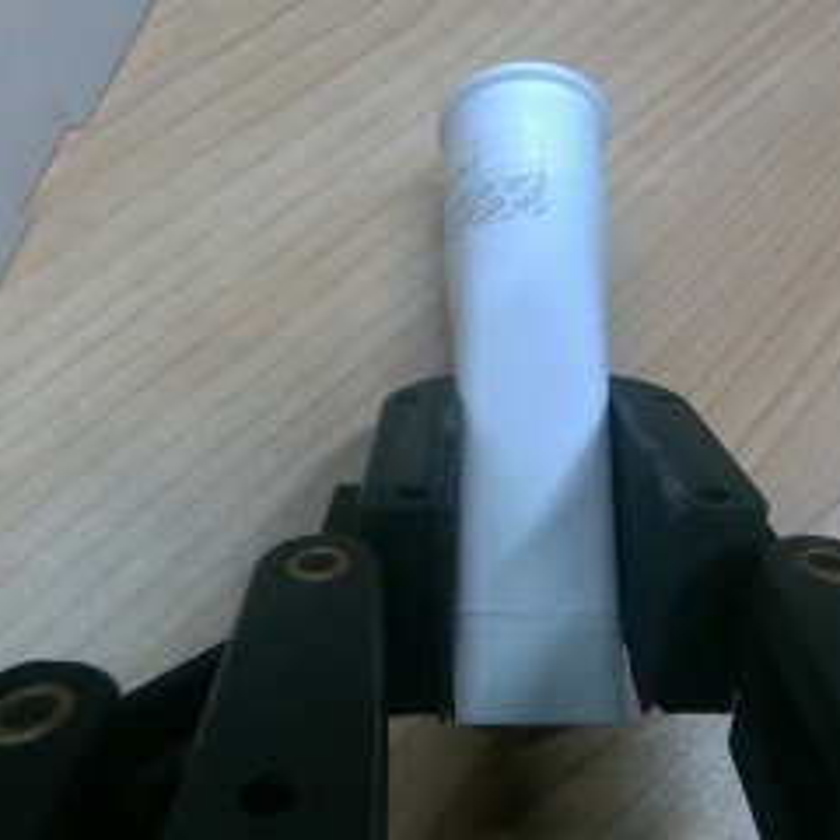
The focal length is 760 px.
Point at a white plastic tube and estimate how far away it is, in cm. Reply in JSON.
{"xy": [523, 124], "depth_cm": 9.6}
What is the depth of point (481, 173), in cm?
9.6
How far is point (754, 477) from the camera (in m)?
0.113
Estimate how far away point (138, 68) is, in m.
0.142
